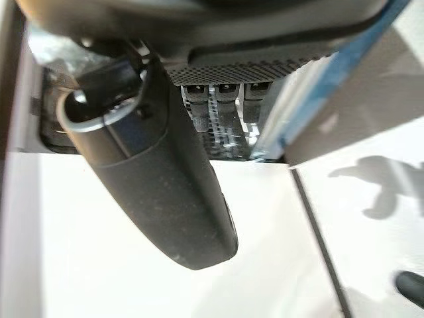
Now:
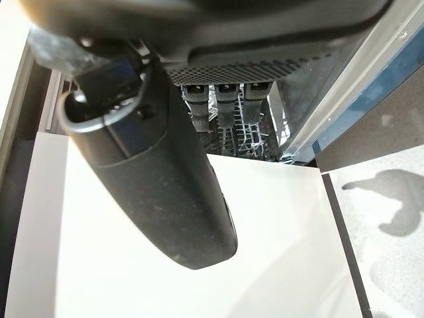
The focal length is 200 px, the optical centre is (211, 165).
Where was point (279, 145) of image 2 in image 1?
[249, 145]
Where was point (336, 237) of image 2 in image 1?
[308, 225]
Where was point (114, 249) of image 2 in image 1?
[96, 258]
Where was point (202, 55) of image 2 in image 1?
on the gripper
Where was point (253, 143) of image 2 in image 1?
[226, 144]
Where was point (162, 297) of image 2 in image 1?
[147, 297]
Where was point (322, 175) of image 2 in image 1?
[292, 170]
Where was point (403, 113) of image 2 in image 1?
[355, 109]
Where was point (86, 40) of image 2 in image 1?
on the gripper
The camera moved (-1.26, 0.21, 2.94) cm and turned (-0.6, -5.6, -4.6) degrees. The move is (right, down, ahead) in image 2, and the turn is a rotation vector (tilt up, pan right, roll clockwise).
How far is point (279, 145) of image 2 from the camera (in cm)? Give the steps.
In image 1: (249, 145)
Lens distortion: small
With the camera's turn undone = (249, 145) rotated by (0.6, 5.6, 4.6) degrees = (271, 146)
Parallax in x = 271 − 279 = -8 px, too small to triangulate
Depth ≈ 57.5 cm
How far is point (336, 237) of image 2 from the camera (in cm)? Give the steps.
In image 1: (308, 225)
Lens distortion: small
With the camera's turn undone = (308, 225) rotated by (0.6, 5.6, 4.6) degrees = (328, 235)
Parallax in x = 328 − 336 = -8 px, too small to triangulate
Depth ≈ 65.2 cm
